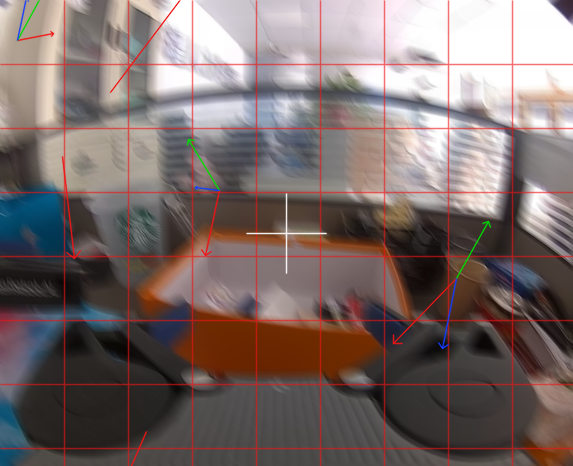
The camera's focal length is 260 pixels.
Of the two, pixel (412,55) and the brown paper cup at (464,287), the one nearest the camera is the brown paper cup at (464,287).
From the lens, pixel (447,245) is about 0.45 m away.
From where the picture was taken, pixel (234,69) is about 3.68 m away.
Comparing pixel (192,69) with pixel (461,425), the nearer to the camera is pixel (461,425).
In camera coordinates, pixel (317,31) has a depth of 3.13 m.
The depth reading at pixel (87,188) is 0.61 m.
